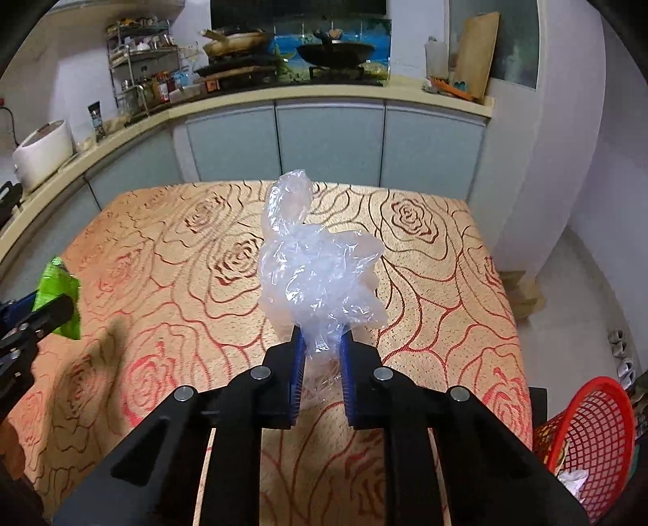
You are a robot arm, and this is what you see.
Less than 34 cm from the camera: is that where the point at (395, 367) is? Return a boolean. true
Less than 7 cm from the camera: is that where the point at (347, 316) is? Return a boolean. false
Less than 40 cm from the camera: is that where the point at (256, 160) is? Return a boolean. false
